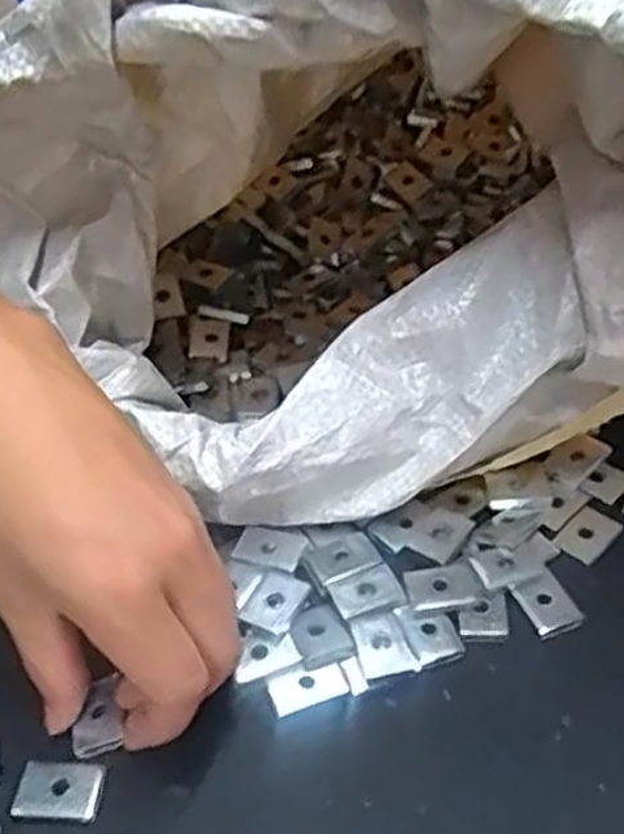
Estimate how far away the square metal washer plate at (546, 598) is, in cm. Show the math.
Edges: (530, 578), (566, 631)
True size ≈ 2.6 cm
Size in pixels = √((566 − 530)² + (631 − 578)²) = 64 px
Focal length ≈ 930 px
Distance from the camera = focal length × true size ÷ size in pixels = 930 × 2.6 ÷ 64 = 37.8 cm
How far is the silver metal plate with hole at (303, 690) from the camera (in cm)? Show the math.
Edges: (270, 698), (342, 672)
True size ≈ 2.9 cm
Size in pixels = √((342 − 270)² + (698 − 672)²) = 77 px
Distance from the camera = focal length × true size ÷ size in pixels = 930 × 2.9 ÷ 77 = 35.0 cm
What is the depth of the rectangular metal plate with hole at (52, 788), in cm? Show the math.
Edges: (17, 788), (100, 794)
True size ≈ 2.9 cm
Size in pixels = √((100 − 17)² + (794 − 788)²) = 83 px
Distance from the camera = focal length × true size ÷ size in pixels = 930 × 2.9 ÷ 83 = 32.5 cm
